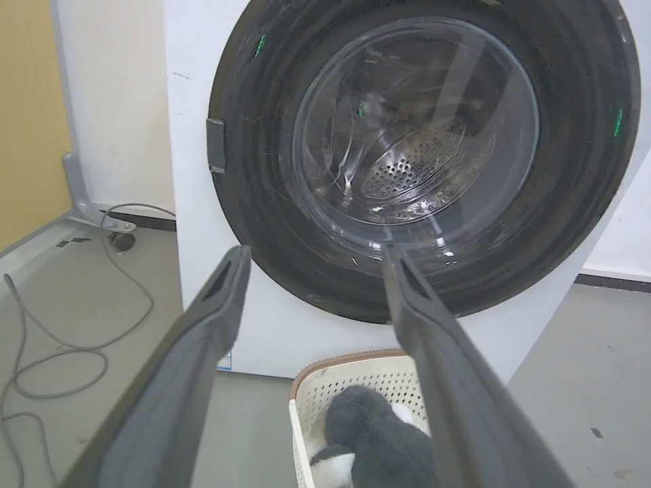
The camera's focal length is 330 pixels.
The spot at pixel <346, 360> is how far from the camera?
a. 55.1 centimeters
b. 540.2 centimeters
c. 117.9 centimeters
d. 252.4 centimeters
a. 55.1 centimeters
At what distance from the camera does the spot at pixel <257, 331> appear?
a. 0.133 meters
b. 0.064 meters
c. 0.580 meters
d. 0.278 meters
c. 0.580 meters
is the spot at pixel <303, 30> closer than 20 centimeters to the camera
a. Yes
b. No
b. No
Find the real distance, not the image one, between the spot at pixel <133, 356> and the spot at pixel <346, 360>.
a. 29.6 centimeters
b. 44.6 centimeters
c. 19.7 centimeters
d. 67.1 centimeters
b. 44.6 centimeters
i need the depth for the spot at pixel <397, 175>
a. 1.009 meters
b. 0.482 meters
b. 0.482 meters
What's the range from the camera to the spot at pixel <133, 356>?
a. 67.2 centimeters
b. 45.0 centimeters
a. 67.2 centimeters
